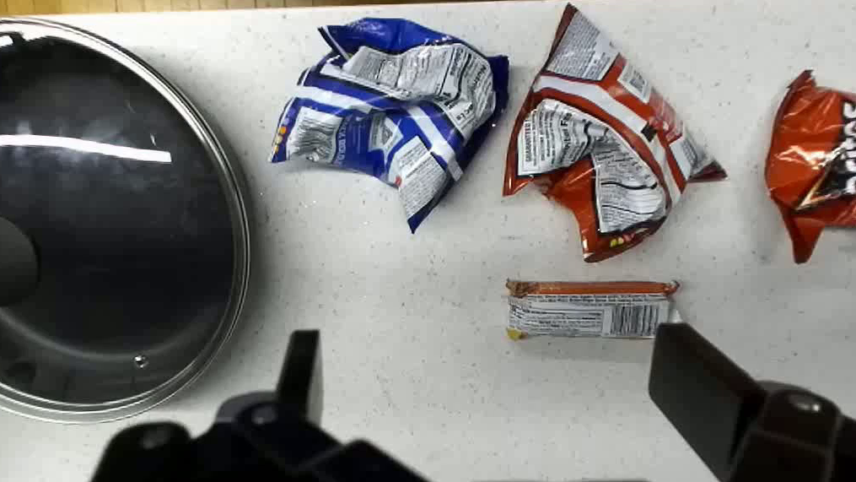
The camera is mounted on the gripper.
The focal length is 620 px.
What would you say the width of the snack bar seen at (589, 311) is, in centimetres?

4.0 cm.

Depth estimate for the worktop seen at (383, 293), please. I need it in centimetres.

47.7 cm.

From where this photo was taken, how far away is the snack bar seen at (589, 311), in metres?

0.442 m.

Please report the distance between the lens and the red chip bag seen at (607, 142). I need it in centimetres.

39.0 cm.

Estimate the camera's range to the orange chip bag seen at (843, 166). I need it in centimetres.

38.7 cm.

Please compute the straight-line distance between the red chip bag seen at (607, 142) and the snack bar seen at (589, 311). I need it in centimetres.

12.1 cm.

